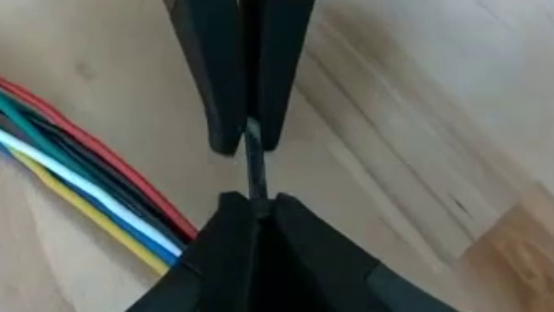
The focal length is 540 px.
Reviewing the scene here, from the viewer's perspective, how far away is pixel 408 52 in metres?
0.201

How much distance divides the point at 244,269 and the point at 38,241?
8.7 centimetres

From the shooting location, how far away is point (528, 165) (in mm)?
194

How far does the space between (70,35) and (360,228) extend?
109 millimetres

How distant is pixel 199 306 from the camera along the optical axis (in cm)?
6.2

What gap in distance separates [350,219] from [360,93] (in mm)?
46

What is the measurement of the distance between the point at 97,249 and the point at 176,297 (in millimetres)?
85

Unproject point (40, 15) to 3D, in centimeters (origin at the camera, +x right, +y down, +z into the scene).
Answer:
(-7.8, -4.6, 16.6)

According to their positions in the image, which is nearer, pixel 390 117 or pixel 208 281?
pixel 208 281

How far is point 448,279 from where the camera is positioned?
166 mm

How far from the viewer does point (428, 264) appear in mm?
167

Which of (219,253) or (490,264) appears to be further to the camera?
(490,264)

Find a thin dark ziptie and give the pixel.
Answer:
[254,171]

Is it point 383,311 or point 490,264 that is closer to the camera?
point 383,311

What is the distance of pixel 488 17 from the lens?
0.220 m

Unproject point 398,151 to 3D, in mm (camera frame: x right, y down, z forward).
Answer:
(39, -2, 182)

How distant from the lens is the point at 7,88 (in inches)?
5.79

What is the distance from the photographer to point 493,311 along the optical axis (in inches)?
6.53
